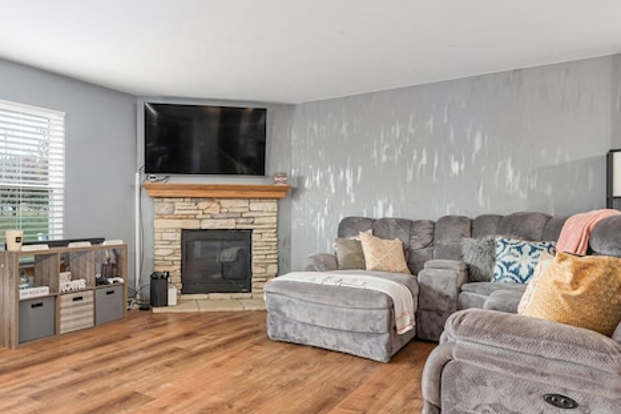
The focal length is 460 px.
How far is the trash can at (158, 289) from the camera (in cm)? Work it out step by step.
Endpoints: (159, 271), (158, 307)
Real size ≈ 39.8 cm
Apparent size = √((159 - 158)² + (307 - 271)²) = 36 px
Depth = focal length · real size / apparent size = 460 · 39.8 / 36 = 508.6 cm
